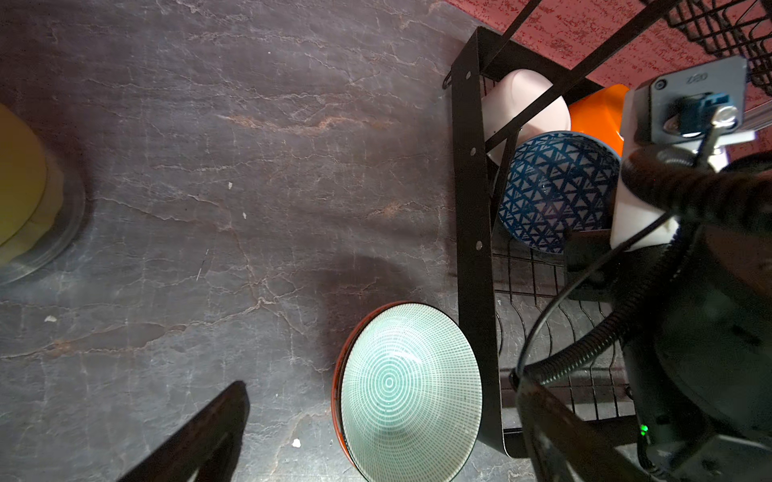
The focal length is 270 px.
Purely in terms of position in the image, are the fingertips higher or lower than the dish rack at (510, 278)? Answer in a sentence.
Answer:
In the image, the fingertips appear lower than the dish rack at (510, 278).
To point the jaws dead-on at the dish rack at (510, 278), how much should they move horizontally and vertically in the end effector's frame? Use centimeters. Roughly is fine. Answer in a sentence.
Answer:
To line the gripper up with the dish rack at (510, 278) in its own frame, it should move 15 centimeters to the right and 9 centimeters down.
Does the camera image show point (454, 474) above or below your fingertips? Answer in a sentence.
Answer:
In the camera image, point (454, 474) is below the fingertips.
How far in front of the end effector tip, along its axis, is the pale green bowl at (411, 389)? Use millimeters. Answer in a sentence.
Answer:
The along-axis distance from the fingertips to the pale green bowl at (411, 389) works out to 92 millimeters.
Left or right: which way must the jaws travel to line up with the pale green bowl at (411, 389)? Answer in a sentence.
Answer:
In the photo, the pale green bowl at (411, 389) is found to the right of the gripper.
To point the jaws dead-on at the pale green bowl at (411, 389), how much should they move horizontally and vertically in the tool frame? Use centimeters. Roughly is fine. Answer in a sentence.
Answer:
Aligning the claw with the pale green bowl at (411, 389) in gripper coordinates takes 3 centimeters to the right and 12 centimeters down.
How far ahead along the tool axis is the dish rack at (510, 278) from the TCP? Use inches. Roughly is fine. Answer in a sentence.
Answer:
Projected onto the approach axis, the distance from the fingertips to the dish rack at (510, 278) comes to 8 inches.
